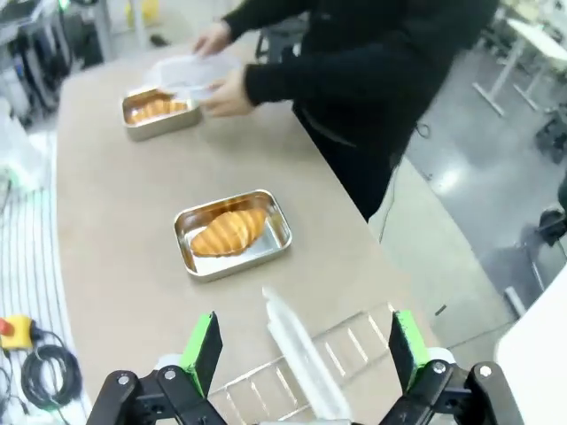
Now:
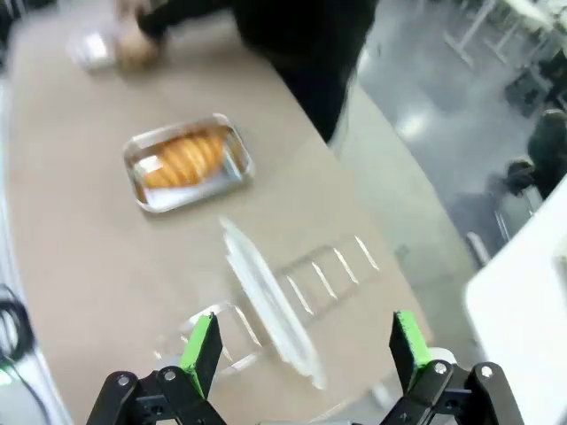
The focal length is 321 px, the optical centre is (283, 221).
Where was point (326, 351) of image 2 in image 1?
[358, 410]
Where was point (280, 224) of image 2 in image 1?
[318, 292]
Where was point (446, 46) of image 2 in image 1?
[477, 98]
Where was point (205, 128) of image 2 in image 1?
[249, 202]
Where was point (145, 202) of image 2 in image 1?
[194, 269]
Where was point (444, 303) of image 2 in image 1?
[480, 358]
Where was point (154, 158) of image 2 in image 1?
[202, 228]
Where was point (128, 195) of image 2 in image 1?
[178, 261]
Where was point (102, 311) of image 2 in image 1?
[149, 365]
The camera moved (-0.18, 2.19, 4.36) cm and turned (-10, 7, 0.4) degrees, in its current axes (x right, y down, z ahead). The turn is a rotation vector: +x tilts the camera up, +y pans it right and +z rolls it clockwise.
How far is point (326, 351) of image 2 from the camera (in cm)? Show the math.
Match in image 1: (358, 410)
Lens distortion: too large to triangulate
Depth by eye ~ 46.1 cm
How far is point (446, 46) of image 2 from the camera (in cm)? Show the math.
Match in image 1: (477, 98)
Lens distortion: too large to triangulate
Depth by eye ~ 251.5 cm
